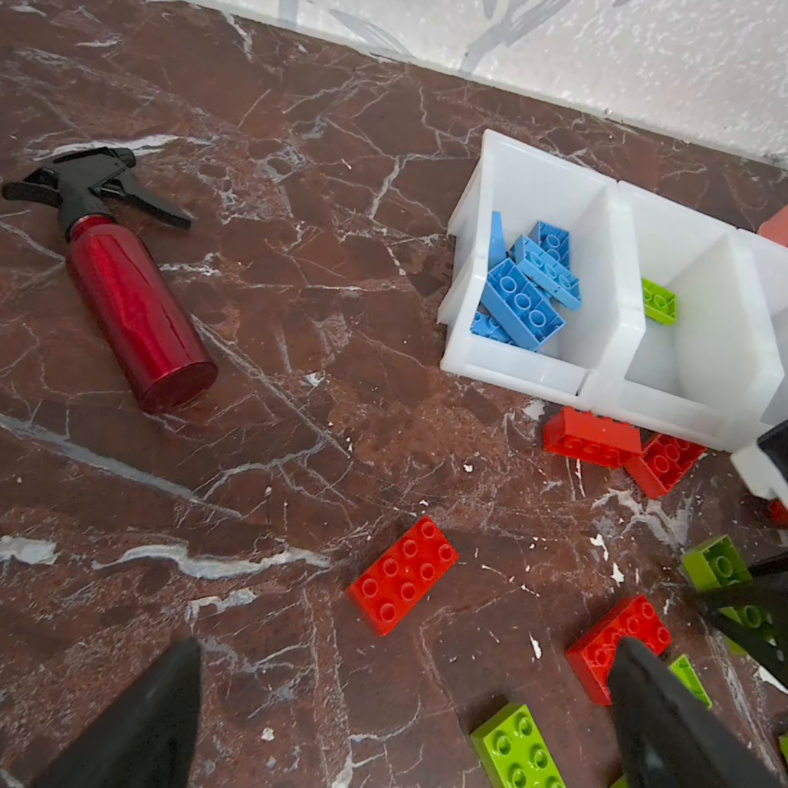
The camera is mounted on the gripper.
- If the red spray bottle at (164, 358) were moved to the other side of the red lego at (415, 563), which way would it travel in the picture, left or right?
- right
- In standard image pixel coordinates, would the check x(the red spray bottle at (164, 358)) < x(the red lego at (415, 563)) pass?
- yes
